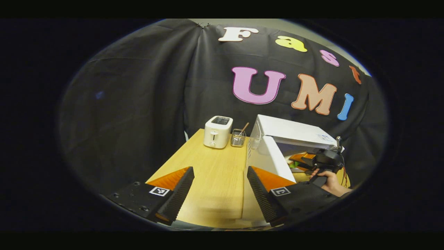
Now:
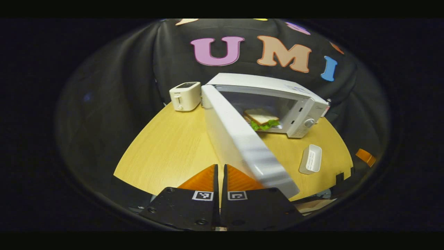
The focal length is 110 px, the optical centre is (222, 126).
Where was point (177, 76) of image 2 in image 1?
[209, 106]
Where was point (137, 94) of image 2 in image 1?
[163, 115]
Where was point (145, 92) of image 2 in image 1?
[171, 115]
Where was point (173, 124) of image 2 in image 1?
[207, 159]
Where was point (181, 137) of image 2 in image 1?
[219, 176]
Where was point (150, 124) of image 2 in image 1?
[177, 153]
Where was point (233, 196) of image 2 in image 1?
on the gripper
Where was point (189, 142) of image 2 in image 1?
[229, 182]
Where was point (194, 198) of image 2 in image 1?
on the gripper
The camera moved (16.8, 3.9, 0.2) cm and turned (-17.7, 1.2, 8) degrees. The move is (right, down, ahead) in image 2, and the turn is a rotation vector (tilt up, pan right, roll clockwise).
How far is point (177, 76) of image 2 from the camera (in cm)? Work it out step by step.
In image 1: (209, 106)
Lens distortion: too large to triangulate
Depth ~ 63.9 cm
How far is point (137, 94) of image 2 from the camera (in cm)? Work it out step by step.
In image 1: (163, 115)
Lens distortion: too large to triangulate
Depth ~ 52.6 cm
